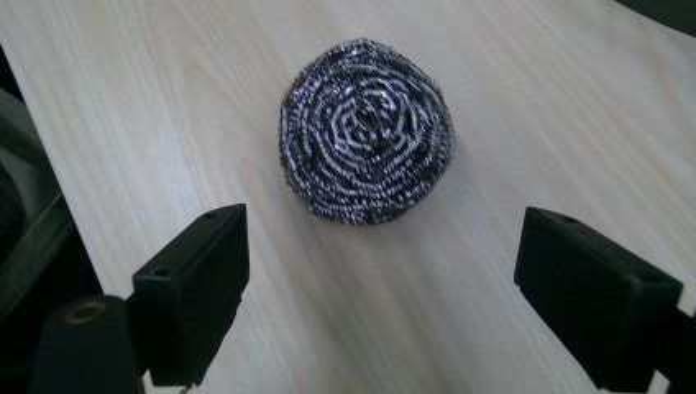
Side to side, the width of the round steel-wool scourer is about 2 inches.
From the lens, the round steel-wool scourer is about 4 inches away.
